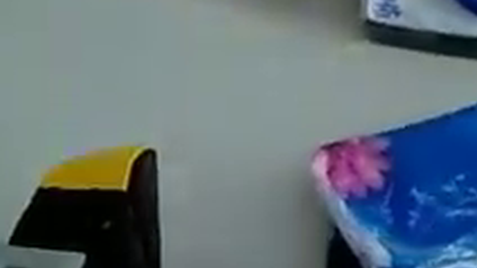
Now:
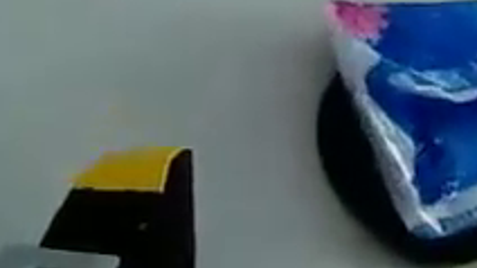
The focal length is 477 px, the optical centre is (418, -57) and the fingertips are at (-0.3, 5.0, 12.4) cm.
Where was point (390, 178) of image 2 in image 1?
out of view
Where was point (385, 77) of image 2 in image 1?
out of view
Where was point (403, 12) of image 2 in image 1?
[406, 139]
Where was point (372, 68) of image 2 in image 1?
[386, 266]
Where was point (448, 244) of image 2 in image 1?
out of view
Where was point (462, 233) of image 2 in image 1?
out of view
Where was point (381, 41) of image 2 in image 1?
[384, 192]
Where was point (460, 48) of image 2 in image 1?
[475, 171]
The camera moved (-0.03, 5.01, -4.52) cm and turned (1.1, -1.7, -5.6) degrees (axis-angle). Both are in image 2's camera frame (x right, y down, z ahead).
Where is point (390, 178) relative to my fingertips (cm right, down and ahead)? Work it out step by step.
Match in image 1: out of view, so can't triangulate
Depth ≈ 15.2 cm
Right of the camera ≈ -1.0 cm
Down from the camera ≈ 8.2 cm
From the fingertips = (right, down, depth) - fingertips = (-1.0, 8.2, 15.2) - (-0.3, 5.0, 12.4) = (-0.7, 3.2, 2.8) cm
Between the fingers? no
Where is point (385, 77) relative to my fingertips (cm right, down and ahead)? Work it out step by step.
Match in image 1: out of view, so can't triangulate
Depth ≈ 17.5 cm
Right of the camera ≈ -1.2 cm
Down from the camera ≈ 5.1 cm
From the fingertips = (right, down, depth) - fingertips = (-1.2, 5.1, 17.5) - (-0.3, 5.0, 12.4) = (-0.9, 0.1, 5.1) cm
Between the fingers? no
